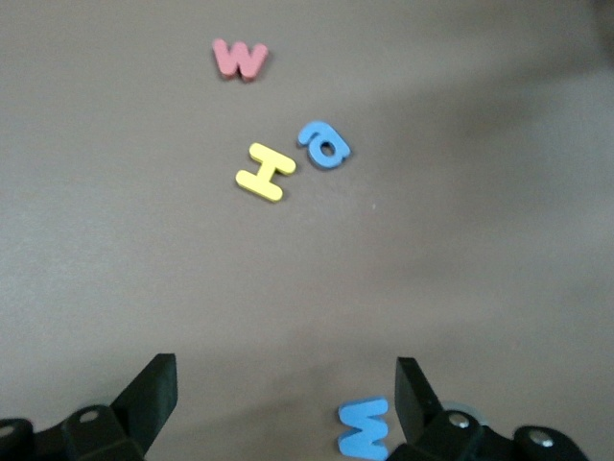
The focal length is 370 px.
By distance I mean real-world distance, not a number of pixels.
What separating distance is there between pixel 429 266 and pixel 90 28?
281 mm

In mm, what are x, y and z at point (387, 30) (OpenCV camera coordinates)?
(56, -148, 268)

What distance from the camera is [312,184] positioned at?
9.99 inches

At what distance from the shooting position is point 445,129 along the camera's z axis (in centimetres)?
26.6

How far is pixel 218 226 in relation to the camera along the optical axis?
0.246 m

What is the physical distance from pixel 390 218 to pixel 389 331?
0.253 feet

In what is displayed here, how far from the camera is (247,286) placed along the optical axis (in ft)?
0.803

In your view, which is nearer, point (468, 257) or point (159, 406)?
point (159, 406)

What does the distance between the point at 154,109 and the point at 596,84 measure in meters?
0.324

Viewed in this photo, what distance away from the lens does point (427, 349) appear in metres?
0.252

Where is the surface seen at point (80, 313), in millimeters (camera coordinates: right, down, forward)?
(-145, 50, 233)

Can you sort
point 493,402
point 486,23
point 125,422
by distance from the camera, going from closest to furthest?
1. point 125,422
2. point 493,402
3. point 486,23

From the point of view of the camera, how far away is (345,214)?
25.4 cm

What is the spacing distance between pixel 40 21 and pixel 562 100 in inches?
14.62

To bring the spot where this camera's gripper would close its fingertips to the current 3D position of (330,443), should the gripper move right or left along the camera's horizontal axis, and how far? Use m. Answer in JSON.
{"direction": "right", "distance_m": 0.024}

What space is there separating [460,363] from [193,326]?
0.596 feet

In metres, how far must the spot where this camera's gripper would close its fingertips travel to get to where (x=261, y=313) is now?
0.083

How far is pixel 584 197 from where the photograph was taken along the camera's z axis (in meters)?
0.271

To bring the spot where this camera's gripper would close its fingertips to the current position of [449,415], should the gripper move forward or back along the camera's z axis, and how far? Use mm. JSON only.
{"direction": "back", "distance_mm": 57}

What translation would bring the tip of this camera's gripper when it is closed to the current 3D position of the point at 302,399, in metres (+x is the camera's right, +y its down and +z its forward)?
(0.006, 0.045, 0.078)

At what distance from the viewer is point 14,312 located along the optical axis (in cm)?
22.9

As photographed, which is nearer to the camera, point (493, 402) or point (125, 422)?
point (125, 422)

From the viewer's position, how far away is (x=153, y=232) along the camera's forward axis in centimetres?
24.1

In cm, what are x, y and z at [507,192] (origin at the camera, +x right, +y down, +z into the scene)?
(14.3, -3.0, 26.6)

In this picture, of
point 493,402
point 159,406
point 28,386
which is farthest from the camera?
point 493,402

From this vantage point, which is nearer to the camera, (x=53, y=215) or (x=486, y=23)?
(x=53, y=215)

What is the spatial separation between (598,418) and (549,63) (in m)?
0.258
